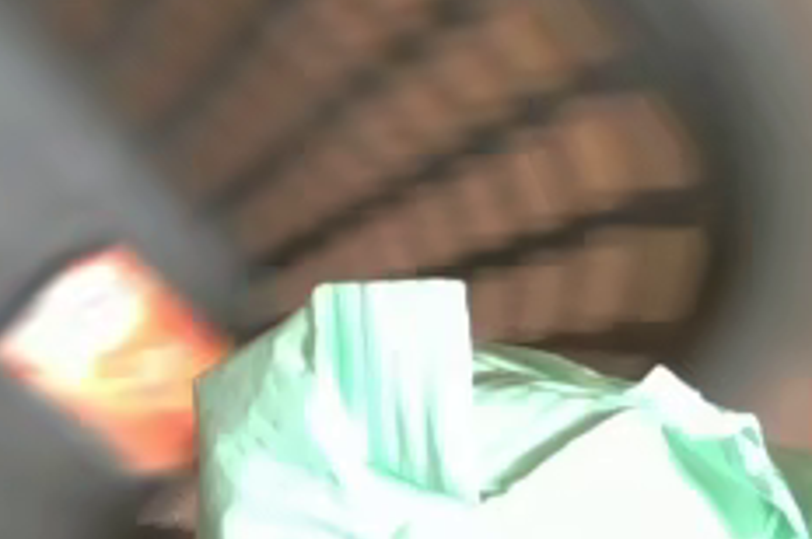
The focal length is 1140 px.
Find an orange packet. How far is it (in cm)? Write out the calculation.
Pixel: (106, 341)
Edge pixels: (77, 418), (175, 295)
Span in pixels = √((175 − 77)² + (418 − 295)²) = 157 px
Physical span ≈ 5.8 cm
Distance from the camera = focal length × physical span / span in pixels = 1140 × 5.8 / 157 = 42.1 cm
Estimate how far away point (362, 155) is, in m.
0.358
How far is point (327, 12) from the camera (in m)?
0.325
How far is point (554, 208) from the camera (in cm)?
30.8
